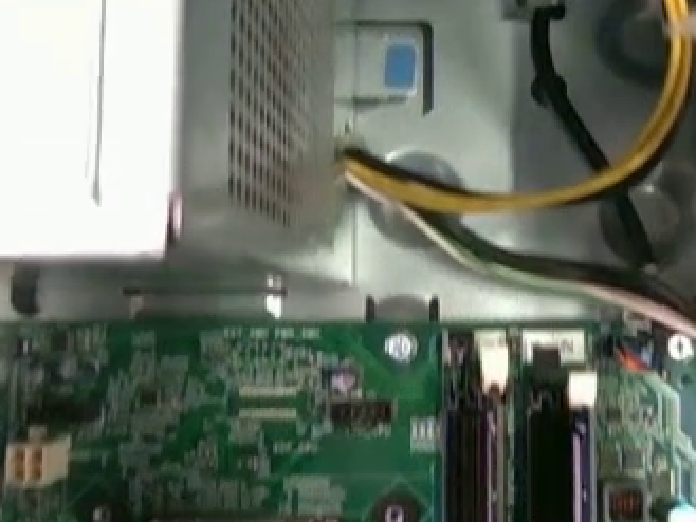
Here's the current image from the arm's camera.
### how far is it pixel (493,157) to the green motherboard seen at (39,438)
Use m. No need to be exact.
0.14m

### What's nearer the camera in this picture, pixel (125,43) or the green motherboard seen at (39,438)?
Pixel (125,43)

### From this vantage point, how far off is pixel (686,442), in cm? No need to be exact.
21cm

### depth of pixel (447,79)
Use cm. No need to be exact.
23cm

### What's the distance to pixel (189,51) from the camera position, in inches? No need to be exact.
3in

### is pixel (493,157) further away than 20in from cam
No

